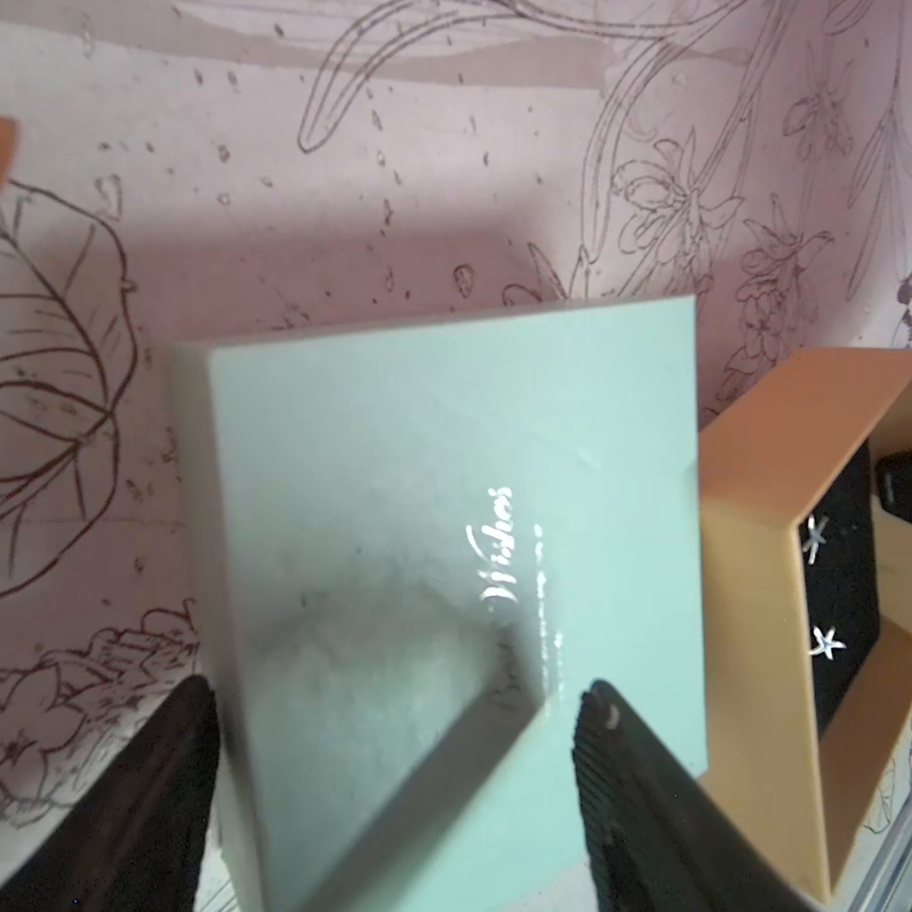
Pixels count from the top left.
how much further forward from the fingertips to the pulled-out tan drawer at x=750, y=591
a. 1.8 centimeters
b. 2.9 centimeters
c. 0.7 centimeters
d. 1.1 centimeters
b.
Does the pulled-out tan drawer at x=750, y=591 lie on the left-hand or right-hand side of the gripper?
a. left
b. right
b.
